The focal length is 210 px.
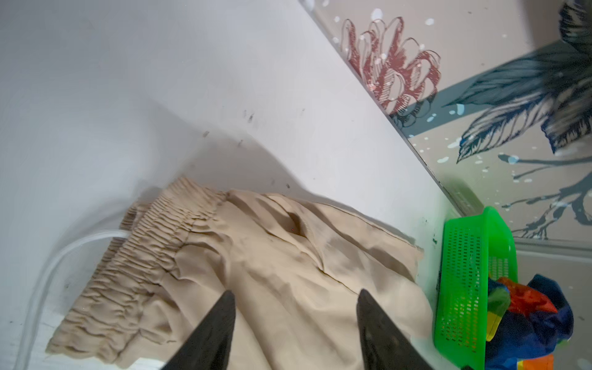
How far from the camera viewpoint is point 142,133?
0.202 m

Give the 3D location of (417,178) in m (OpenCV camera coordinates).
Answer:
(0.304, -0.004, 0.514)

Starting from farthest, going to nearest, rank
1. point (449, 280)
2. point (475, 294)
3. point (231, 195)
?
1. point (449, 280)
2. point (475, 294)
3. point (231, 195)

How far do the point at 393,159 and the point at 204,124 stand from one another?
388mm

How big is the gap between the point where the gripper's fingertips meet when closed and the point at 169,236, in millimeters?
129

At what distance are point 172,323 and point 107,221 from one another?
10.3 centimetres

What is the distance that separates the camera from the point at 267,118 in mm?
283

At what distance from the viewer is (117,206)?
187mm

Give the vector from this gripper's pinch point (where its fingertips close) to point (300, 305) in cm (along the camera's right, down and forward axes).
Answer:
(0.8, 9.1, 15.8)

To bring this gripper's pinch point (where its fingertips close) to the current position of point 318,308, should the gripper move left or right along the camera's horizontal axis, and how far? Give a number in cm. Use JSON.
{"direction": "right", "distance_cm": 3.2}

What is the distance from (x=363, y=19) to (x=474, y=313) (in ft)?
1.946

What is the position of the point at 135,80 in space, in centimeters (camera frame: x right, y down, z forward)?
(-15.5, -9.1, 20.3)

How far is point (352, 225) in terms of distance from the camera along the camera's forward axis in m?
0.348

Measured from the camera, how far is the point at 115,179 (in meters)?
0.187

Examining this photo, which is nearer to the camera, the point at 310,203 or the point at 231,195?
the point at 231,195

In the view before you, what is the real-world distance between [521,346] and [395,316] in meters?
0.332

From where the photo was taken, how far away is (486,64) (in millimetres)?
355

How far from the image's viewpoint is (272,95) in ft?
0.956

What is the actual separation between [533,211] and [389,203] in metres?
0.507

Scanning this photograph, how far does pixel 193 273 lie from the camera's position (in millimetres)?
169

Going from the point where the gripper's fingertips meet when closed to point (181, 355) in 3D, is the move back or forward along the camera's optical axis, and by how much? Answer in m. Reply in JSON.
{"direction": "back", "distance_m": 0.032}

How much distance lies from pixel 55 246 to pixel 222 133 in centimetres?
16.6

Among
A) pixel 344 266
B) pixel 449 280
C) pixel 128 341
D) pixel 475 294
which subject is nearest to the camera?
pixel 128 341

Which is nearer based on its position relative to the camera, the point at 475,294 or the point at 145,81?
the point at 145,81

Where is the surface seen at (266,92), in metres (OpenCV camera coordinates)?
(-0.039, -0.113, 0.286)

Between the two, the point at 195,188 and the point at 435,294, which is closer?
the point at 195,188

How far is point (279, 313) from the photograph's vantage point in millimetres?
236
